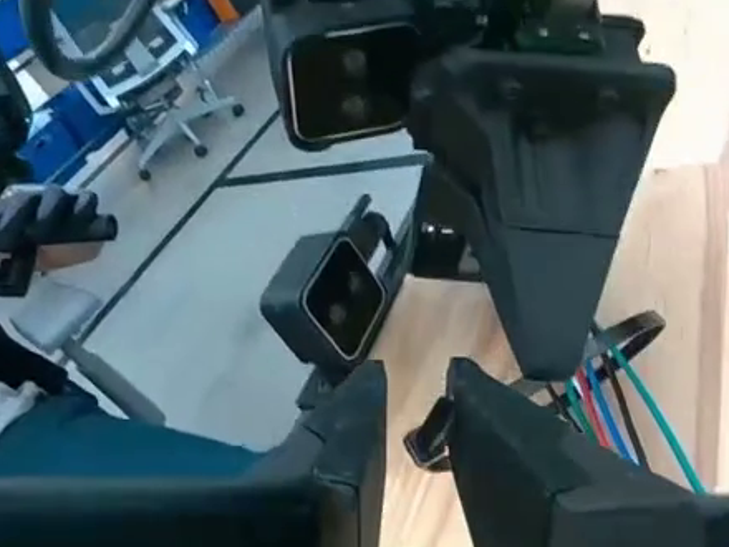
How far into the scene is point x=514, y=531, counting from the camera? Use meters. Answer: About 0.07 m.
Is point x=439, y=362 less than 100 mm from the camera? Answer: no
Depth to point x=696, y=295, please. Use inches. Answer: 8 in.
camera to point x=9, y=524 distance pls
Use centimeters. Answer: I'd say 4 cm.
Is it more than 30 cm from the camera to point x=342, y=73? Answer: no
